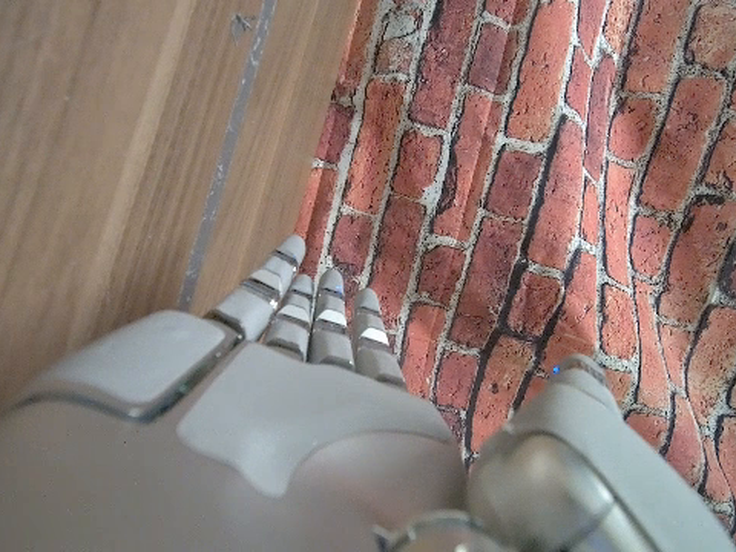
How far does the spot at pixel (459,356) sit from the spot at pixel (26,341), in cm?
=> 50.4 cm
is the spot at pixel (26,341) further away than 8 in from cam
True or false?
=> false
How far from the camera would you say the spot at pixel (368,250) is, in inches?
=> 20.9 in
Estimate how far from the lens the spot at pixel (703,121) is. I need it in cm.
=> 51.3 cm
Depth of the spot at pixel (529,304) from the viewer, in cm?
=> 49.0 cm
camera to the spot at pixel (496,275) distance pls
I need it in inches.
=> 19.4 in
